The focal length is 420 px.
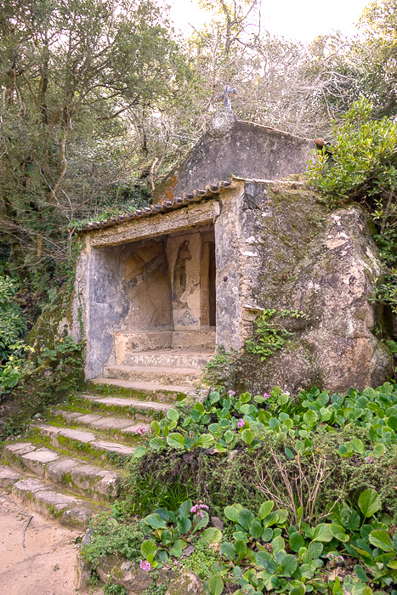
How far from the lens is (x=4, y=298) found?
7.92 metres

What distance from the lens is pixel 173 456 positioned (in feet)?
12.2

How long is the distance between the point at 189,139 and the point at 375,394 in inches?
345

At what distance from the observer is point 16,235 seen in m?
9.27

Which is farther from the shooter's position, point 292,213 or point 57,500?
point 292,213

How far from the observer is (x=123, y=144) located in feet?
34.0

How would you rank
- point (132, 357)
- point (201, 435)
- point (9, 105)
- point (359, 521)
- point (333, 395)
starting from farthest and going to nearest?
point (9, 105), point (132, 357), point (333, 395), point (201, 435), point (359, 521)

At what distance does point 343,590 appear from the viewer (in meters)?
2.56

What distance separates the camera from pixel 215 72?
1131cm

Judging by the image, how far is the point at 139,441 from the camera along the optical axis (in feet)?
15.5

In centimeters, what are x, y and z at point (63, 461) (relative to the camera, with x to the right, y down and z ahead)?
(-157, 191, 489)

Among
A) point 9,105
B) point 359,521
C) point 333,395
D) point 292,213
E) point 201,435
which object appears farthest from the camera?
point 9,105

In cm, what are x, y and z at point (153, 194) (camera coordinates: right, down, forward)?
(-93, -214, 876)

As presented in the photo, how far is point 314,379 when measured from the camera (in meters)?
4.93

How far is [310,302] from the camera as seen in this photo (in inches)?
205

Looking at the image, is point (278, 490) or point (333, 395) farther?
point (333, 395)

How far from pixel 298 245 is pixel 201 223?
1357 millimetres

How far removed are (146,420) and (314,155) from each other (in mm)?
4717

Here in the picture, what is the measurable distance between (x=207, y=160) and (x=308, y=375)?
177 inches

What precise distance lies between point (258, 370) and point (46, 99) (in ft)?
25.0

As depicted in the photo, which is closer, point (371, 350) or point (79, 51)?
point (371, 350)

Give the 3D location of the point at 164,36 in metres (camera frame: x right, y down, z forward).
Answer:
(-0.82, -6.30, 10.19)

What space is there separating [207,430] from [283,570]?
1.54 metres
